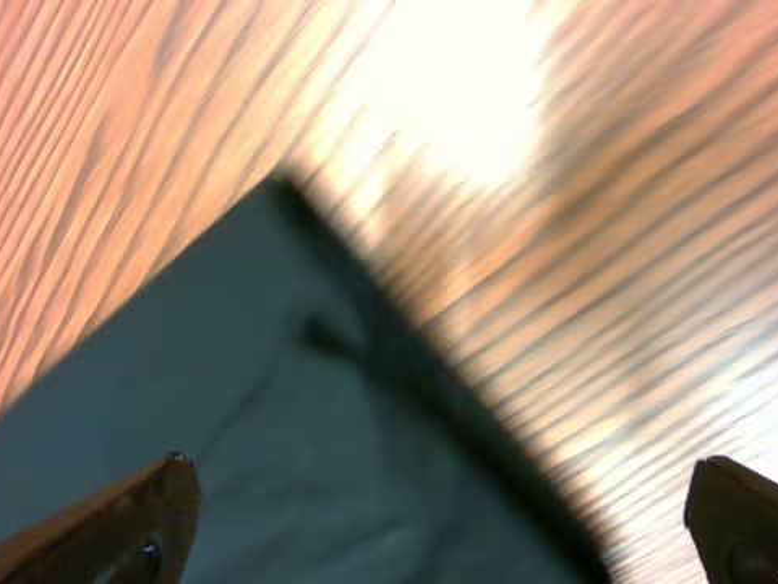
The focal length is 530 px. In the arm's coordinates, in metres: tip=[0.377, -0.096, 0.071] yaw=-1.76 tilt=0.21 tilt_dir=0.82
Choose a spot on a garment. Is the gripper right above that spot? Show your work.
Garment: pixel (258, 367)
Going straight down, the gripper lands at: (486, 324)
Gap right in the image ≈ -0.082 m
Gap up in the image ≈ -0.023 m
Image right, in the arm's axes = (cos(yaw), sin(yaw)) = (cos(-1.76), sin(-1.76)) = (-0.188, -0.982)
Image up, in the arm's axes = (-sin(yaw), cos(yaw)) = (0.982, -0.188)
Move = gap right × image right + gap up × image up = -0.082 × (-0.188, -0.982) + (-0.023) × (0.982, -0.188) = (-0.007, 0.085) m
New position = tip + move = (0.377, -0.096) + (-0.007, 0.085) = (0.370, -0.011) m
Distance to move = √((-0.007)² + 0.085²) = 0.085 m
Lined up (within 0.02 m)? 0.085 ≥ 0.02, so no
